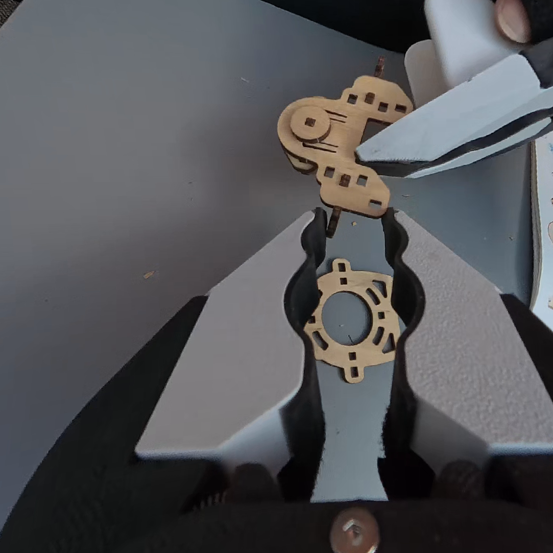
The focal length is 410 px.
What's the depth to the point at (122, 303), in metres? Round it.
0.17 metres
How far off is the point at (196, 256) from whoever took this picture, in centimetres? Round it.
18 centimetres
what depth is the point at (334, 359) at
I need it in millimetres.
173 millimetres
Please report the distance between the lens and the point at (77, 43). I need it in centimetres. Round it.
19 centimetres
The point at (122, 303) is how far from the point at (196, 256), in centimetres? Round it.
3 centimetres
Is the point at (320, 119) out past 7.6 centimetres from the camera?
yep
